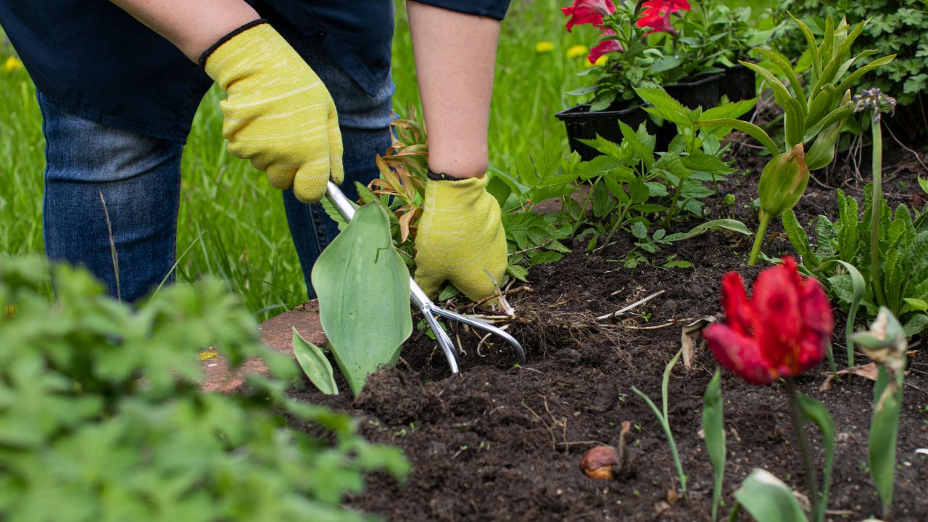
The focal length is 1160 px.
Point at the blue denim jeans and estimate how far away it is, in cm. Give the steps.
Position in the image: (149, 185)
Edges: (43, 219), (388, 133)
Apparent size = √((388 − 43)² + (219 − 133)²) = 356 px
Actual size ≈ 37.0 cm
Distance from the camera = focal length × actual size / apparent size = 1160 × 37.0 / 356 = 120.6 cm
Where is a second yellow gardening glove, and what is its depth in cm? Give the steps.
Position in the image: (275, 109)
Edges: (233, 32), (324, 193)
Apparent size = √((324 − 233)² + (193 − 32)²) = 185 px
Actual size ≈ 17.3 cm
Distance from the camera = focal length × actual size / apparent size = 1160 × 17.3 / 185 = 108.5 cm
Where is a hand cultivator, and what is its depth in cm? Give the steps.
Position in the image: (426, 302)
Edges: (325, 196), (524, 363)
Apparent size = √((524 − 325)² + (363 − 196)²) = 260 px
Actual size ≈ 22.6 cm
Distance from the camera = focal length × actual size / apparent size = 1160 × 22.6 / 260 = 100.8 cm
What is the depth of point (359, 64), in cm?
130.0
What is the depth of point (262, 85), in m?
1.07
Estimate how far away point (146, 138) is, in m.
1.20
